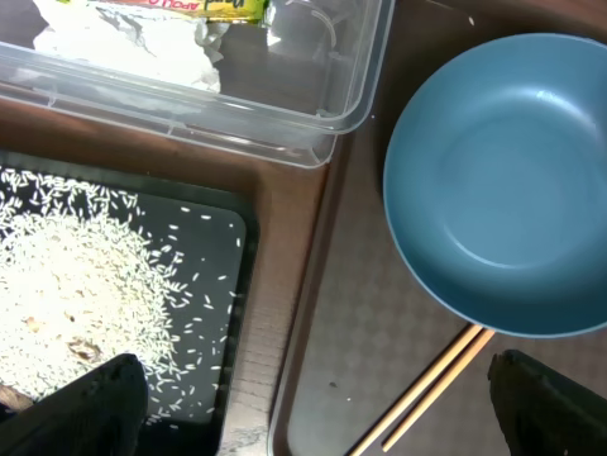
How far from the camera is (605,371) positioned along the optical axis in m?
0.334

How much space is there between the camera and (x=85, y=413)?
0.073 meters

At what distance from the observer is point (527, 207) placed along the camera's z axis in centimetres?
31.8

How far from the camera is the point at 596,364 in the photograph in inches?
13.13

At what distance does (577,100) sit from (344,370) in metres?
0.273

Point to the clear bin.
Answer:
(325,89)

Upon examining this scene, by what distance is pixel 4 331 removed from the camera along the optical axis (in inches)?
11.46

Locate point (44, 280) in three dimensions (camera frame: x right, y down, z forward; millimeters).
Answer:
(-184, 37, 295)

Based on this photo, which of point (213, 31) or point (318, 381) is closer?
point (213, 31)

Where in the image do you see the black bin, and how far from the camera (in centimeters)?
[225, 215], 30.9 centimeters

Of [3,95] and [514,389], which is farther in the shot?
[3,95]

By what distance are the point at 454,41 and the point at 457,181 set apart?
117 mm

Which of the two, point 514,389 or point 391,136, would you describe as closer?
point 514,389

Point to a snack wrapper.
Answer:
[162,1]

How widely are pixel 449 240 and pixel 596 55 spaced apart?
16.5cm

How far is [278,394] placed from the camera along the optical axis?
309mm

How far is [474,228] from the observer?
319mm

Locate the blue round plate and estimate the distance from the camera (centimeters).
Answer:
[540,179], 31.7 centimeters

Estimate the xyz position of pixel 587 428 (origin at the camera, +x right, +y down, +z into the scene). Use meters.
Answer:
(0.045, 0.032, 0.063)

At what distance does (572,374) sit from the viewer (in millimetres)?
331

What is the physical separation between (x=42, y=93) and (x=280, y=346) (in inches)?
9.86
